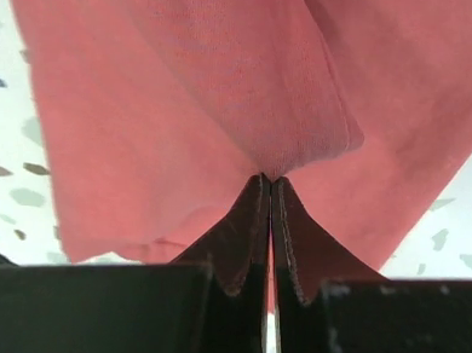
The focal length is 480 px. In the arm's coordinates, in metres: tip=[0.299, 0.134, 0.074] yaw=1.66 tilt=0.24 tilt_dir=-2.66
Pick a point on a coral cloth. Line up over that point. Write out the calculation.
Coral cloth: at (322, 7)
Spot straight below the gripper: (273, 163)
Error right in the picture ≈ 0.014 m
Error up in the picture ≈ 0.030 m
Picture right, in the arm's axes = (cos(yaw), sin(yaw)) = (cos(1.66), sin(1.66)) = (-0.089, 0.996)
Picture up, in the arm's axes = (-sin(yaw), cos(yaw)) = (-0.996, -0.089)
Move = error right × picture right + error up × picture up = 0.014 × (-0.089, 0.996) + 0.030 × (-0.996, -0.089) = (-0.031, 0.011) m
New position = tip + move = (0.299, 0.134) + (-0.031, 0.011) = (0.268, 0.145) m
Distance to move = √((-0.031)² + 0.011²) = 0.033 m
Lined up to begin with (within 0.02 m)? 0.033 ≥ 0.02, so no
